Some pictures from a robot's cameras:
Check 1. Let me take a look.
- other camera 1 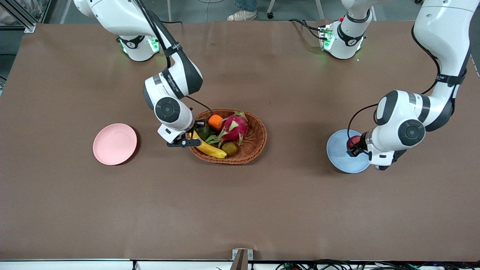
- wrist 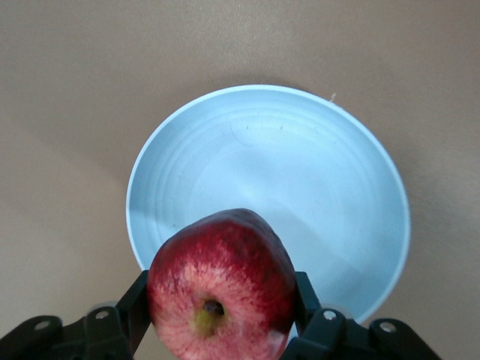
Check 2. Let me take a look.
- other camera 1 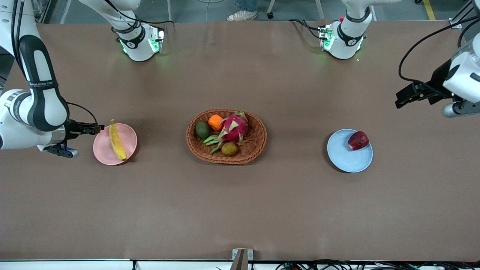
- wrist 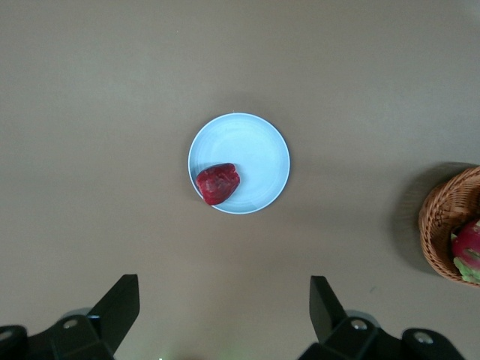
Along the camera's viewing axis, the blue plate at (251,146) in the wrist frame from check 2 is fifty-eight centimetres out.
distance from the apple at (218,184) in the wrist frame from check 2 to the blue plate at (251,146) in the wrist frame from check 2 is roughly eleven centimetres
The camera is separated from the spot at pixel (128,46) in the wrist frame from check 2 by fifty-five centimetres.
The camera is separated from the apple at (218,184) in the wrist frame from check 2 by fifty-two centimetres.
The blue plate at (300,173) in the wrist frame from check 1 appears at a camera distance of twenty-one centimetres.
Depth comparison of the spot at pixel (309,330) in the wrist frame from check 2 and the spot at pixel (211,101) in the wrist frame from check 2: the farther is the spot at pixel (309,330) in the wrist frame from check 2.
